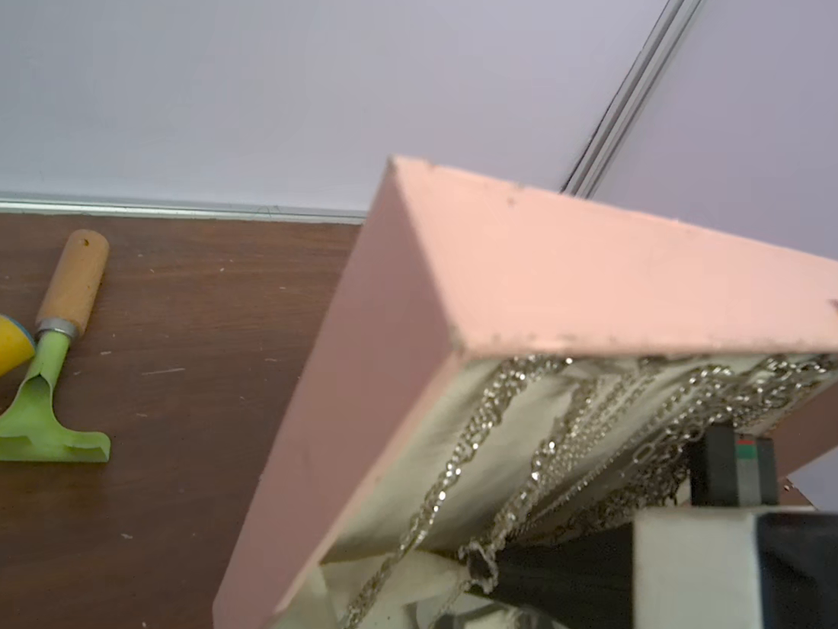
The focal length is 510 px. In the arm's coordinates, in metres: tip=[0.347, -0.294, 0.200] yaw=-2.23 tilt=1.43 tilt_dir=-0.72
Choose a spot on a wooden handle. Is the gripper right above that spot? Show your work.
Wooden handle: pixel (68, 300)
Where the gripper would land: below the picture
Gap right in the picture: about -0.203 m
Gap up in the picture: about 0.212 m
Picture right, in the arm's axes = (cos(yaw), sin(yaw)) = (cos(-2.23), sin(-2.23)) = (-0.612, -0.790)
Picture up, in the arm's axes = (-sin(yaw), cos(yaw)) = (0.790, -0.612)
Move = gap right * picture right + gap up * picture up = -0.203 * (-0.612, -0.790) + 0.212 * (0.790, -0.612) = (0.292, 0.031) m
Goal = tip + move = (0.347, -0.294) + (0.292, 0.031) = (0.639, -0.263) m
Distance to move = sqrt(0.292^2 + 0.031^2) = 0.294 m
Lined up (within 0.02 m)? 0.294 >= 0.02, so no
